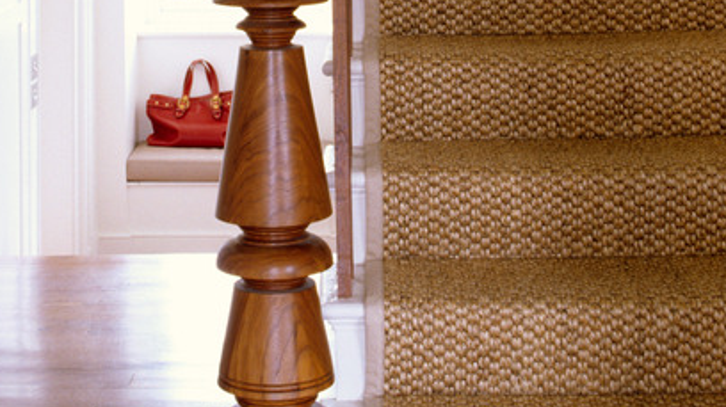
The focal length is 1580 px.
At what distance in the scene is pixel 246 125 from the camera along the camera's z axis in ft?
7.63

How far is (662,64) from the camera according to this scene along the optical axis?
2.89 metres

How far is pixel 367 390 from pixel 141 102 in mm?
5033

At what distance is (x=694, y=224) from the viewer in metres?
2.69

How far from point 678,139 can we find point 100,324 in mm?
1448

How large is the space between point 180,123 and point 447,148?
435cm

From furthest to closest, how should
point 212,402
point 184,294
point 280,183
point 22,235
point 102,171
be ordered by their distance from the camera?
point 102,171 → point 22,235 → point 184,294 → point 212,402 → point 280,183

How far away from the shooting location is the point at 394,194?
8.68ft

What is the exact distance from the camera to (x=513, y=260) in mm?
2688

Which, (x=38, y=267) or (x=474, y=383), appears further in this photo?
(x=38, y=267)

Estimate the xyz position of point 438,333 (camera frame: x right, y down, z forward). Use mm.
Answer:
(116, 201, 2449)

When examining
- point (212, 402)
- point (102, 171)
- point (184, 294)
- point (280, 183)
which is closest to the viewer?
point (280, 183)

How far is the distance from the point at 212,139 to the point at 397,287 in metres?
4.60

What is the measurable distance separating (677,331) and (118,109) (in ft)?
15.1

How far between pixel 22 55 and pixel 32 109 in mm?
345

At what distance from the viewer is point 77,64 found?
617 cm

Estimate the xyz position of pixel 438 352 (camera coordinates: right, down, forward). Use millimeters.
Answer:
(117, 232, 2464)

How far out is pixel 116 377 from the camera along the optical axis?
126 inches

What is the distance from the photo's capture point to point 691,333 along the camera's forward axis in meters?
2.48

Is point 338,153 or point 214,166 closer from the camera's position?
point 338,153

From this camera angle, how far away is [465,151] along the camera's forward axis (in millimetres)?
2784

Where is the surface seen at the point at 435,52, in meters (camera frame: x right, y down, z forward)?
(0.13, -0.27, 2.88)

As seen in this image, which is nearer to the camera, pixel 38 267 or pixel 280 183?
pixel 280 183
